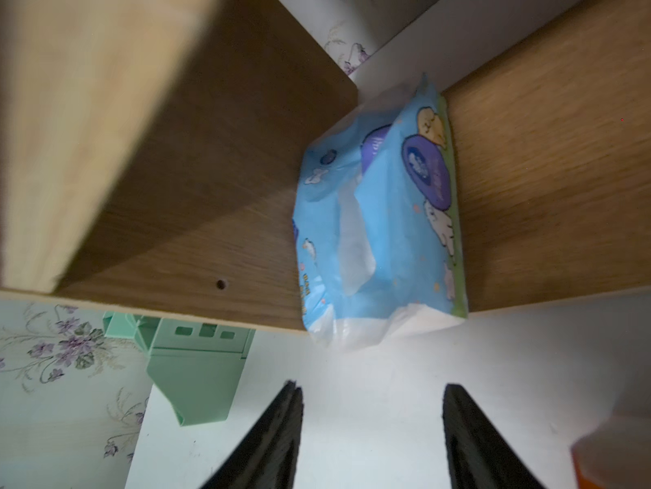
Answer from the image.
Query: How far to the side of the end effector does the light blue tissue pack lie?
Result: Right 0.006 m.
Query: Quick one: in the hand's frame, is the light blue tissue pack up or down from the tool line, and how far?
A) down 0.041 m
B) up 0.041 m
Result: B
Query: From the tips of the fingers, how far forward along the approach axis is the light blue tissue pack?
A) 0.036 m
B) 0.025 m
C) 0.017 m
D) 0.053 m
Result: D
